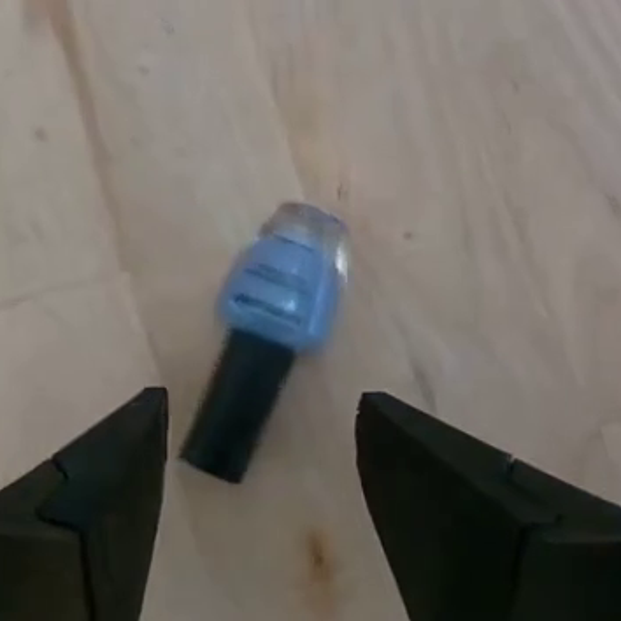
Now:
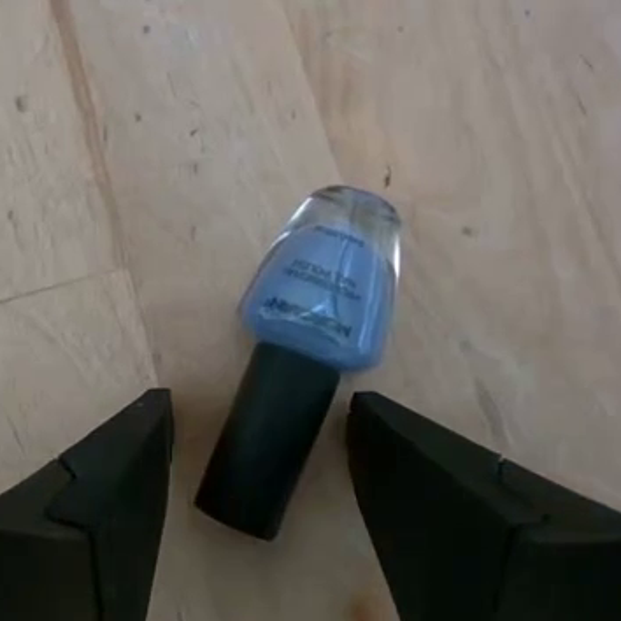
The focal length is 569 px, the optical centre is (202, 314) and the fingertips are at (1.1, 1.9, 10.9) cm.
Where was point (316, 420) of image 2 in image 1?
[275, 387]
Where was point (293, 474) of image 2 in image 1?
[258, 431]
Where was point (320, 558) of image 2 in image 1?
[279, 498]
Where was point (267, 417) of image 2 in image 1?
[238, 388]
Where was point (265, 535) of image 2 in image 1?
[236, 480]
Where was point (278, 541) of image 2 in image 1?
[244, 483]
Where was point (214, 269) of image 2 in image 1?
[198, 265]
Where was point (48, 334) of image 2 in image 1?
[67, 322]
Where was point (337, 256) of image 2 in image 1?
[293, 261]
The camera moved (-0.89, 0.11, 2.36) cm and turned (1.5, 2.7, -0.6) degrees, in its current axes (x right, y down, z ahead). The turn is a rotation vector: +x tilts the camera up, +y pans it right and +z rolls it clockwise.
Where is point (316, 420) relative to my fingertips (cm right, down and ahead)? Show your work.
In image 1: (275, 387)
Lens distortion: small
With the camera's turn undone = (275, 387) rotated by (-1.5, -2.7, 0.6) degrees = (247, 402)
Shift in x = 247 - 316 = -69 px
Pixels from centre = 247 - 202 = 45 px
Depth = (focal length * move right - pixels from centre * move ahead) / shift = (569 * (-0.89) - 45 * 2.36) / (-69) = (-506.41 - 106.2) / (-69) = -612.61 / (-69) = 8.9 cm
Right of the camera = (x - centre x) * depth / focal length = (316 - 202) * 8.9 / 569 = 1.8 cm
Down from the camera = (y - centre y) * depth / focal length = (420 - 314) * 8.9 / 569 = 1.7 cm
Offset = (right, down, depth) - fingertips = (1.8, 1.7, 8.9) - (1.1, 1.9, 10.9) = (0.7, -0.2, -2.0) cm
Is that point where the fingertips would close? yes
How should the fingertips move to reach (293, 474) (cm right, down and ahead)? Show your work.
In image 1: (258, 431)
Lens distortion: small
With the camera's turn undone = (258, 431) rotated by (-1.5, -2.7, 0.6) degrees = (230, 447)
Shift in x = 230 - 293 = -63 px
Pixels from centre = 230 - 202 = 28 px
Depth = (focal length * move right - pixels from centre * move ahead) / shift = (569 * (-0.89) - 28 * 2.36) / (-63) = (-506.41 - 66.08) / (-63) = -572.49 / (-63) = 9.1 cm
Right of the camera = (x - centre x) * depth / focal length = (293 - 202) * 9.1 / 569 = 1.5 cm
Down from the camera = (y - centre y) * depth / focal length = (474 - 314) * 9.1 / 569 = 2.6 cm
Offset = (right, down, depth) - fingertips = (1.5, 2.6, 9.1) - (1.1, 1.9, 10.9) = (0.4, 0.7, -1.8) cm
Is that point where the fingertips would close? yes
